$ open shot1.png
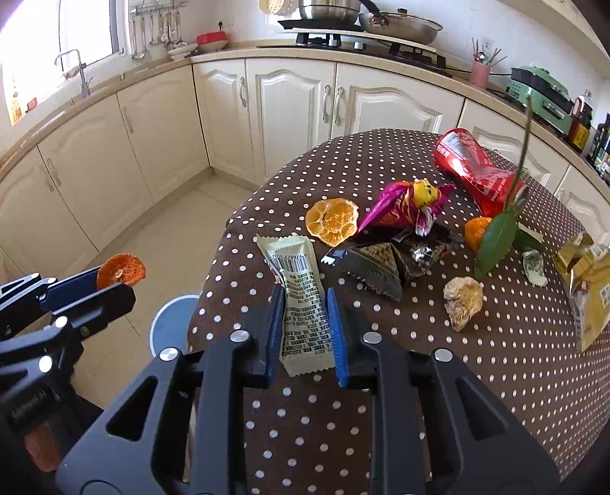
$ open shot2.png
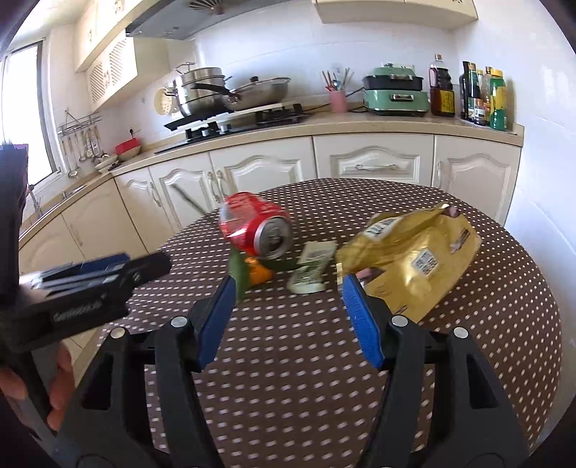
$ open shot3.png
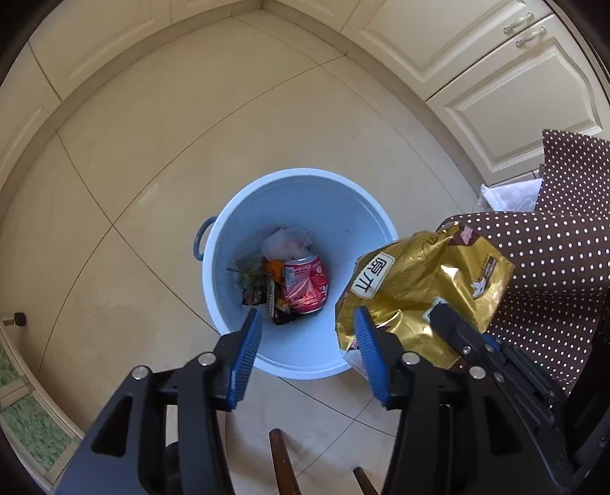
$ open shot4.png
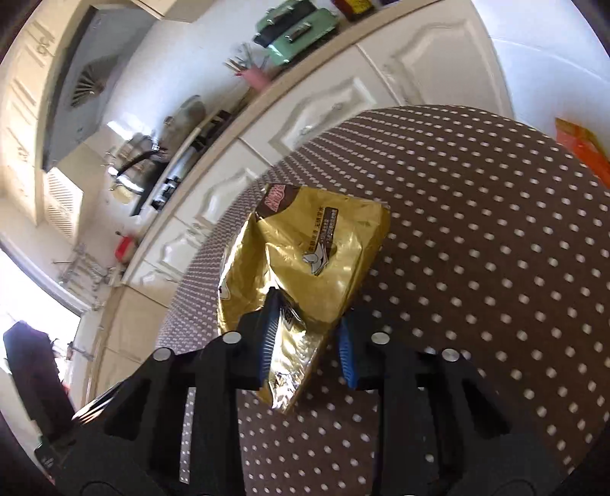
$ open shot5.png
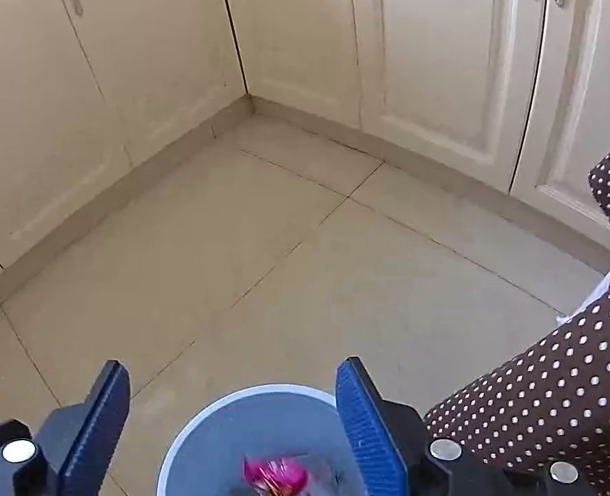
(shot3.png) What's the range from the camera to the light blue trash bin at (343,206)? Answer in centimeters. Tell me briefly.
Somewhere near 31.1 centimetres.

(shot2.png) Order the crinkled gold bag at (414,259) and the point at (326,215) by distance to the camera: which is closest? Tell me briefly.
The crinkled gold bag at (414,259), I think.

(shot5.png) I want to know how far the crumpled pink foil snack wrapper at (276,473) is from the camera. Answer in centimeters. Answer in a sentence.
Its depth is about 53.1 centimetres.

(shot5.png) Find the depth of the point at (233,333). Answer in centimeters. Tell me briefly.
Close to 79.0 centimetres.

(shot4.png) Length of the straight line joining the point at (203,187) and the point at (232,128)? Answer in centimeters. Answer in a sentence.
It's about 22.2 centimetres.

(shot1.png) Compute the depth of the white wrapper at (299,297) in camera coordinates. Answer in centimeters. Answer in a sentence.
The depth is 11.4 centimetres.

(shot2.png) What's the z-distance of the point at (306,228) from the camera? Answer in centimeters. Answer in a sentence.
Its depth is about 29.8 centimetres.

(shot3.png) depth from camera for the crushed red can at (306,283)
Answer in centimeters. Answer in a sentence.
That's 44.0 centimetres.

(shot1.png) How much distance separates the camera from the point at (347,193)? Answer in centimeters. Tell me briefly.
About 18.3 centimetres.

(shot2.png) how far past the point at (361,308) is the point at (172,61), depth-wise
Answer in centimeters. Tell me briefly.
Estimated 98.1 centimetres.

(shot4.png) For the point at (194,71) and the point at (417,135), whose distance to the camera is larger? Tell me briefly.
the point at (194,71)

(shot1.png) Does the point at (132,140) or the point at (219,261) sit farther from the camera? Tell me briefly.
The point at (132,140).

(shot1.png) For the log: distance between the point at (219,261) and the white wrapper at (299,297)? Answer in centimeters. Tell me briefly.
Around 5.9 centimetres, point to point.

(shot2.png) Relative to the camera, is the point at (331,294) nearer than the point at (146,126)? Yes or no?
Yes.

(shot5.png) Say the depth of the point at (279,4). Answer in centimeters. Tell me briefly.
Around 91.8 centimetres.

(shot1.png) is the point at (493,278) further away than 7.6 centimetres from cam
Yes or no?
Yes.

